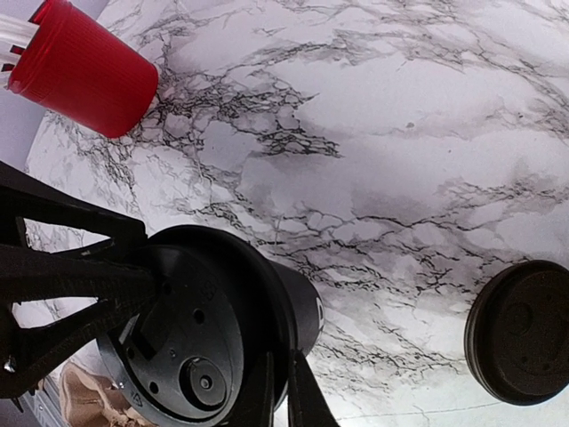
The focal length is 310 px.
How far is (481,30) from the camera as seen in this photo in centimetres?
18.8

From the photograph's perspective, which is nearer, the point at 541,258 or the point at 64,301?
the point at 541,258

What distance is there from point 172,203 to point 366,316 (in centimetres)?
18.6

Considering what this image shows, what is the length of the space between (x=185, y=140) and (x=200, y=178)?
0.045 meters

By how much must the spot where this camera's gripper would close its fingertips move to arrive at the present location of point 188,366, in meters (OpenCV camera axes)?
(-0.032, 0.002, 0.001)

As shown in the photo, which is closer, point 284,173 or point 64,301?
point 284,173

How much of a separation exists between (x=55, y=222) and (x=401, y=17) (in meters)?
0.288

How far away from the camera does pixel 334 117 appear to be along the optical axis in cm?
22.2

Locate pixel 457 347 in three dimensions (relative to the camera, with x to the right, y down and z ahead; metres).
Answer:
(0.114, 0.086, 0.158)

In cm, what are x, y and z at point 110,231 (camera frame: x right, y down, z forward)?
(-6.9, 0.9, 11.4)

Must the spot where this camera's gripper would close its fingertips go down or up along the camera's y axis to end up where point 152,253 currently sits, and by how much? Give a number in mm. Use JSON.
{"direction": "up", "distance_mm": 36}

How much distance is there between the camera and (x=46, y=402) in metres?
0.303

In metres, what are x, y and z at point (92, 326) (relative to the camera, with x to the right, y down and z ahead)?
(-0.066, 0.041, 0.090)

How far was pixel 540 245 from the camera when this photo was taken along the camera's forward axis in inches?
5.87

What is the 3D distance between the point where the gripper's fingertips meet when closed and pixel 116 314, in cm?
6.0

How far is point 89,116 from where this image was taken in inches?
10.69

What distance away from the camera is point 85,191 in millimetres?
325

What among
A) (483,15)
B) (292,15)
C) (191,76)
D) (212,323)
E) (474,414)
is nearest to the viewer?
(212,323)

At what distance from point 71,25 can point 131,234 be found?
23.0 cm

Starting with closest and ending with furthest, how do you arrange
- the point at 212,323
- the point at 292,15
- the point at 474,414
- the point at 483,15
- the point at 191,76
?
the point at 212,323
the point at 474,414
the point at 483,15
the point at 292,15
the point at 191,76

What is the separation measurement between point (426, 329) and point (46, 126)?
2.001 feet

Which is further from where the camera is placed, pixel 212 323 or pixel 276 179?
pixel 276 179

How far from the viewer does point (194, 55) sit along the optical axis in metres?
0.299

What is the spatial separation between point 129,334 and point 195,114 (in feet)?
0.731

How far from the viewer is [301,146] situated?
227 mm

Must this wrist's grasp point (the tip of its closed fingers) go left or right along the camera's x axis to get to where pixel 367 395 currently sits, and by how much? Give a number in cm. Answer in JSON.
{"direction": "right", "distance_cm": 5.9}

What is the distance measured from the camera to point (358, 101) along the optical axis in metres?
0.217
